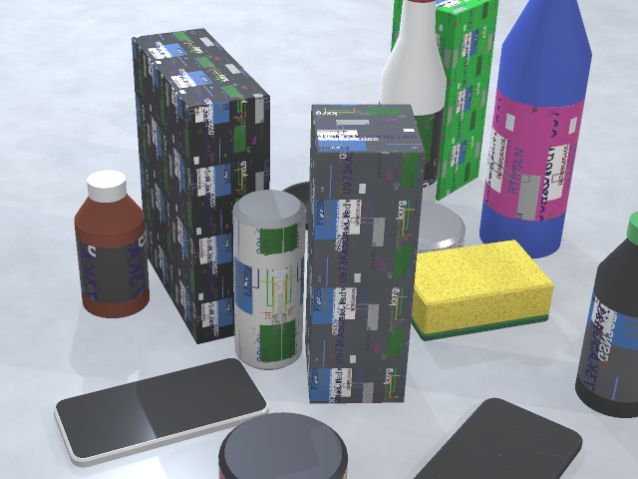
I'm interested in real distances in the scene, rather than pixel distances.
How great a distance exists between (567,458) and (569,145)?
11.90 inches

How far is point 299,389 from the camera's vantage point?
822 millimetres

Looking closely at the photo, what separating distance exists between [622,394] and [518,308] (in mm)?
126

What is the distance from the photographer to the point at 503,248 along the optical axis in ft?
3.058

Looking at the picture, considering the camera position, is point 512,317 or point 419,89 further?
point 419,89

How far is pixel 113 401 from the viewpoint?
0.791 metres

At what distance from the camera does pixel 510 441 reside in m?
0.767

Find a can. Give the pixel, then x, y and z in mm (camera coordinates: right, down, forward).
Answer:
(268, 278), at (-37, 29, 792)

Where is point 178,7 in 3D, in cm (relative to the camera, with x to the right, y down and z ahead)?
(-19.8, -32.7, 153.8)

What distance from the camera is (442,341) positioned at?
879mm

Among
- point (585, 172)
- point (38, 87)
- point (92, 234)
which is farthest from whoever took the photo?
point (38, 87)

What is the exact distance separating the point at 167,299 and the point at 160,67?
0.206 metres

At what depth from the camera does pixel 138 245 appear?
0.873m

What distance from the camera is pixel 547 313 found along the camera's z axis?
90.2 cm

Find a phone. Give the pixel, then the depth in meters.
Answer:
(158, 411), 0.783 meters

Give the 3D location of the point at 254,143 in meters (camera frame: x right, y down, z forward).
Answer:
(-0.047, -0.070, 0.796)

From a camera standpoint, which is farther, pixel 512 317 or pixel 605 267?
pixel 512 317

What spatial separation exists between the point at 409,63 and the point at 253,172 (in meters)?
0.224

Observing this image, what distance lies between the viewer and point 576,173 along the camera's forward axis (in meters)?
1.138
